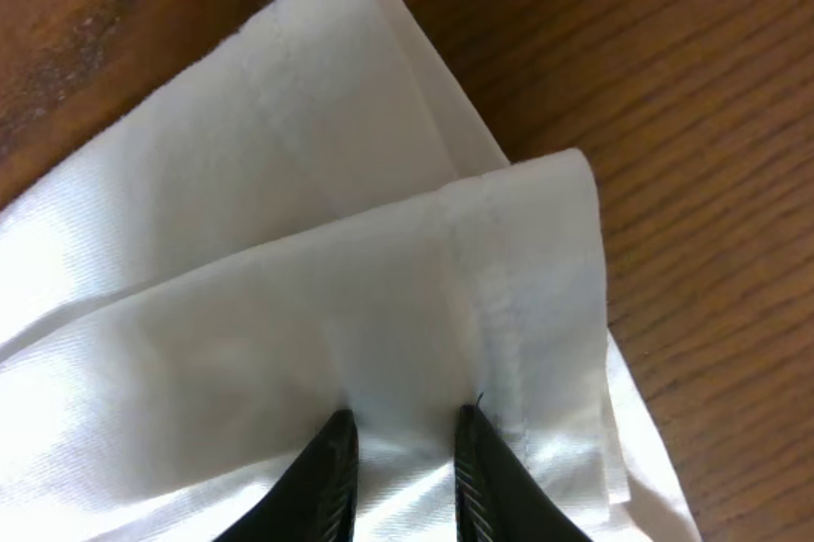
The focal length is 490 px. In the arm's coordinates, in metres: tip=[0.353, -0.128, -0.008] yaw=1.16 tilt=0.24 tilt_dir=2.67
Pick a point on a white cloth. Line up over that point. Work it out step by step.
White cloth: at (162, 331)
Spot straight below the gripper: (406, 446)
Error right in the picture ~ -0.046 m
Error up in the picture ~ 0.023 m
Picture right, in the arm's axes = (cos(yaw), sin(yaw)) = (cos(1.16), sin(1.16)) = (0.399, 0.917)
Picture up, in the arm's axes = (-sin(yaw), cos(yaw)) = (-0.917, 0.399)
Move = error right * picture right + error up * picture up = -0.046 * (0.399, 0.917) + 0.023 * (-0.917, 0.399) = (-0.039, -0.033) m
New position = tip + move = (0.353, -0.128) + (-0.039, -0.033) = (0.314, -0.161) m
Distance to move = sqrt((-0.039)**2 + (-0.033)**2) = 0.051 m
Lined up before the move (within 0.02 m)? 0.051 >= 0.02, so no
